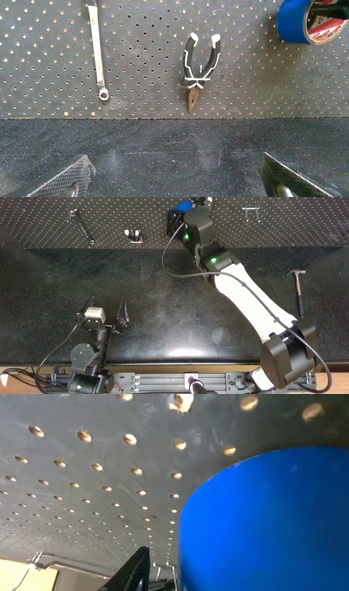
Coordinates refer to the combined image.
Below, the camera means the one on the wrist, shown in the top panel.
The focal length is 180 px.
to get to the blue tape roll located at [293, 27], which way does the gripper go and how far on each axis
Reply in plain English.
Head 18.4 cm right, 5.1 cm up and 24.9 cm forward.
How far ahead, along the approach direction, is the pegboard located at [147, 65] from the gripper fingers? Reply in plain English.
24.6 cm forward.
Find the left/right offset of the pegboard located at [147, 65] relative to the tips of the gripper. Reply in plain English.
5.9 cm left, approximately.
